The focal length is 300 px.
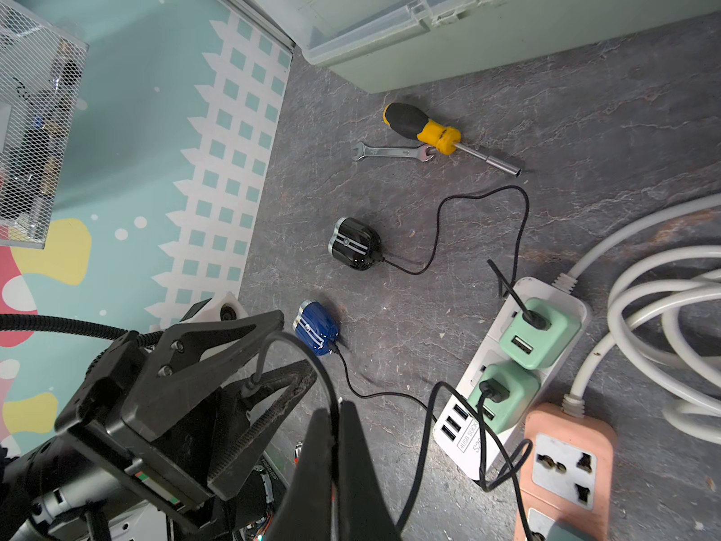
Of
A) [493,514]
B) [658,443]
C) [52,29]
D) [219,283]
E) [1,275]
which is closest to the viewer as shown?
[658,443]

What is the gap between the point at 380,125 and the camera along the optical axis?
42.6cm

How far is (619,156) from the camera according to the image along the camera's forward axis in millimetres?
255

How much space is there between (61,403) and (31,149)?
1.425 ft

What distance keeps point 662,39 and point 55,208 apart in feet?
2.514

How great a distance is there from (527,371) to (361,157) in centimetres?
32.5

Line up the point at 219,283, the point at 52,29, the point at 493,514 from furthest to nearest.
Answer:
1. the point at 219,283
2. the point at 52,29
3. the point at 493,514

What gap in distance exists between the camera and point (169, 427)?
13.7 cm

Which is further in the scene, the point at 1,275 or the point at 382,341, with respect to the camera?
the point at 1,275

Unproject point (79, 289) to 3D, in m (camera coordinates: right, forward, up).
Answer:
(-0.505, 0.495, -0.031)

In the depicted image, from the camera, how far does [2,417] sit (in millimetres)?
455

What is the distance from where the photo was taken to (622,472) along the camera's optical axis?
0.232m

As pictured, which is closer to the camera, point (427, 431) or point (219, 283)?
point (427, 431)

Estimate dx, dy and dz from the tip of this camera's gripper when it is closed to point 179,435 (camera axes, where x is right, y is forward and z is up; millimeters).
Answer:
(-86, 56, -32)

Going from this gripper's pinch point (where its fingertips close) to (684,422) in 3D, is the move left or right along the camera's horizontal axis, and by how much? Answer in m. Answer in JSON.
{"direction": "right", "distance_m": 0.193}

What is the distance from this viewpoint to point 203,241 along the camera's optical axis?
63.5 cm

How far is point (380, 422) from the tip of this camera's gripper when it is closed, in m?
0.293

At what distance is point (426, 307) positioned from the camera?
34.5 centimetres

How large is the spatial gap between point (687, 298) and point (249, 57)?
0.756 metres

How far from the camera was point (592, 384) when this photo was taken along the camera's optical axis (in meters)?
0.247

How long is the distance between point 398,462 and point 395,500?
0.117 ft

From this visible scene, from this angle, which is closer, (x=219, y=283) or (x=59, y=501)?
(x=59, y=501)

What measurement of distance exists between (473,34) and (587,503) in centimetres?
34.6

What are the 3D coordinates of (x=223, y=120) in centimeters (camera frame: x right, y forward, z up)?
(-29.4, 61.3, 30.0)

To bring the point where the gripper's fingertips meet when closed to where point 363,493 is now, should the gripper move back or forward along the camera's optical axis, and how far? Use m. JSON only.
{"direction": "back", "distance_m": 0.029}

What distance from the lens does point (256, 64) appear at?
25.23 inches

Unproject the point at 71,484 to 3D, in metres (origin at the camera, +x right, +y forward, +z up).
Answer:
(-0.154, 0.149, -0.107)
